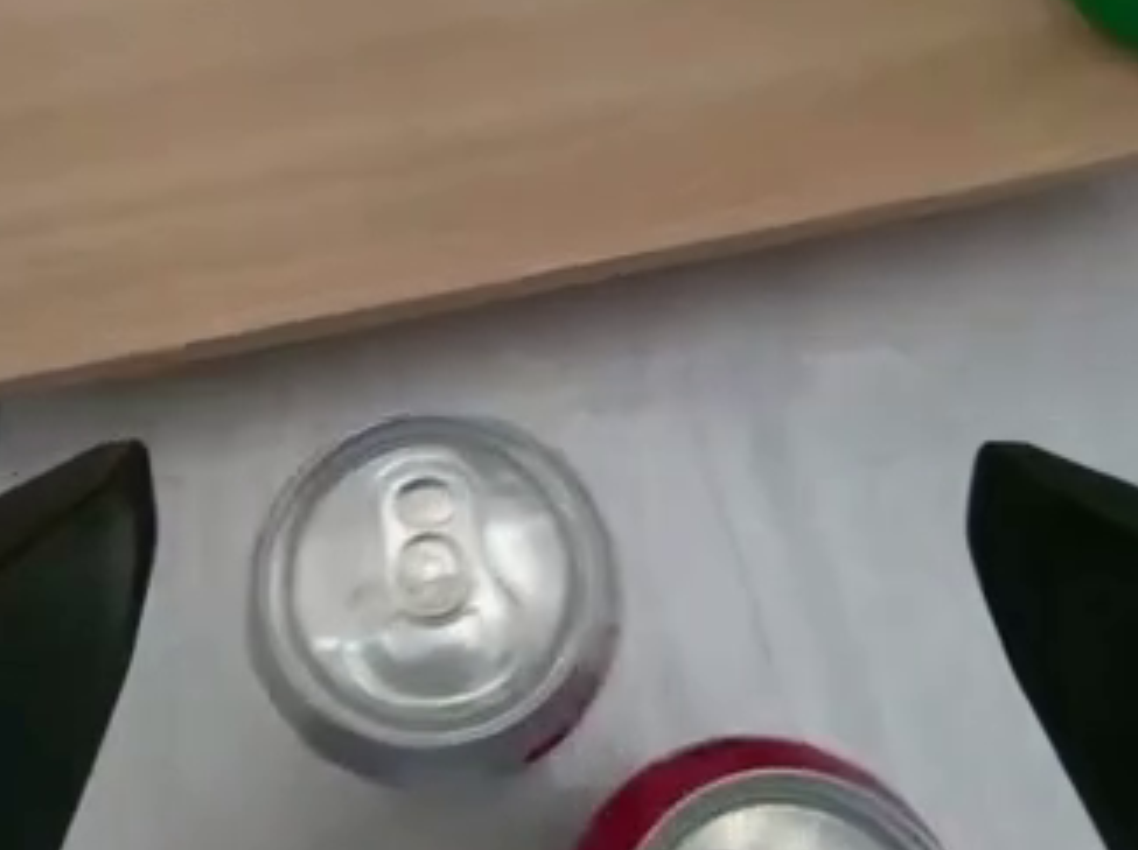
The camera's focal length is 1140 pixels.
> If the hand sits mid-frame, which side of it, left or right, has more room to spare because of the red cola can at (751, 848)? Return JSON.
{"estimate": "left"}
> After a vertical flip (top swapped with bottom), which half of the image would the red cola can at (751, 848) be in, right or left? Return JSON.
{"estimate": "right"}
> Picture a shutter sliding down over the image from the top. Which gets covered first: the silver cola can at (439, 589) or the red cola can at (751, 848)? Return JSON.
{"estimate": "the silver cola can"}
